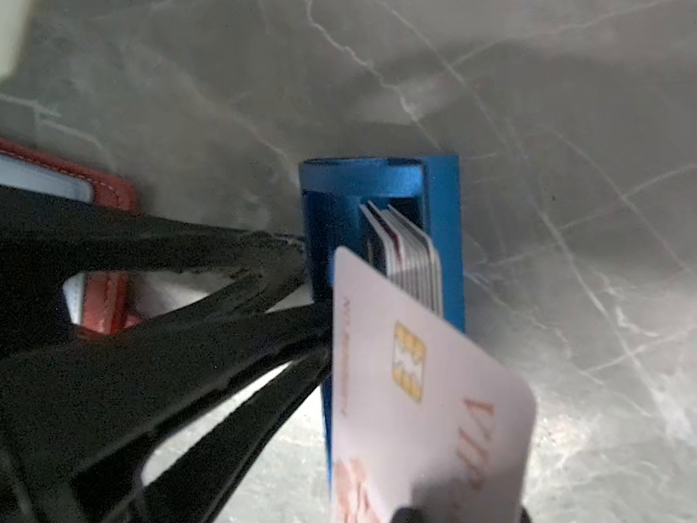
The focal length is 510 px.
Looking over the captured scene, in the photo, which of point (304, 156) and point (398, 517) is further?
point (304, 156)

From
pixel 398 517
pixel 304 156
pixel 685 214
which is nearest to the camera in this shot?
pixel 398 517

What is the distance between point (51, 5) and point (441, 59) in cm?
12.2

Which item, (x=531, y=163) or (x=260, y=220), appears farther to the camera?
(x=260, y=220)

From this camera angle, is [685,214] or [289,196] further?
[289,196]

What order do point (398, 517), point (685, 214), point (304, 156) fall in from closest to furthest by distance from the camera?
point (398, 517), point (685, 214), point (304, 156)

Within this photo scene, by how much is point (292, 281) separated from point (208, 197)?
0.04 m

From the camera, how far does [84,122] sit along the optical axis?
0.595 ft

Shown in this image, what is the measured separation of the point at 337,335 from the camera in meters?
0.11

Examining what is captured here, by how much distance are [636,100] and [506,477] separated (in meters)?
0.11

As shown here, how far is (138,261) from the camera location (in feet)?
0.45

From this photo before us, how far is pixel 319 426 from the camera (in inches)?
7.12

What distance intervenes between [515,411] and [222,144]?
0.426ft

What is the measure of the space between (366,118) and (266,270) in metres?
0.05

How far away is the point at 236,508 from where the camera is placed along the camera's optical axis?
7.87 inches

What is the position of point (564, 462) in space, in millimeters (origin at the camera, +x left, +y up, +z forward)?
(-70, -60, 158)

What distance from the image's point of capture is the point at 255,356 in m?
0.12

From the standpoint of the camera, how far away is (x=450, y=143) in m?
0.15

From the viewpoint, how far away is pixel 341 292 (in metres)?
0.11

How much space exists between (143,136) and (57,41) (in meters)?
0.04

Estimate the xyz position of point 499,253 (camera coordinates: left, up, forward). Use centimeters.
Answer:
(-4.7, 0.2, 15.0)

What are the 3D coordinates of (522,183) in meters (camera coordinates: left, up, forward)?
(-0.052, 0.021, 0.144)

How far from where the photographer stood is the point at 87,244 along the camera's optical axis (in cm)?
13.0
